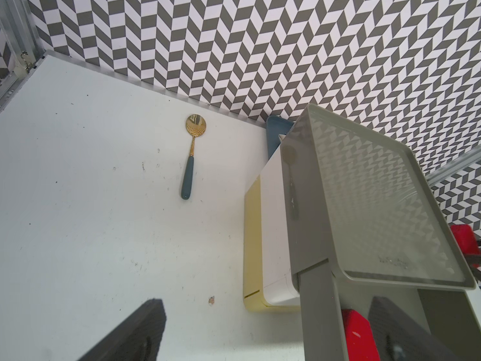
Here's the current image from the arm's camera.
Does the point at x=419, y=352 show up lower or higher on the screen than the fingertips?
lower

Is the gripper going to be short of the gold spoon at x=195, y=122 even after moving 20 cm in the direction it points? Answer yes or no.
yes

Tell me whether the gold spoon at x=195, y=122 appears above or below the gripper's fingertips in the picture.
above

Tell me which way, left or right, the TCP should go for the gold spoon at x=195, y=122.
left

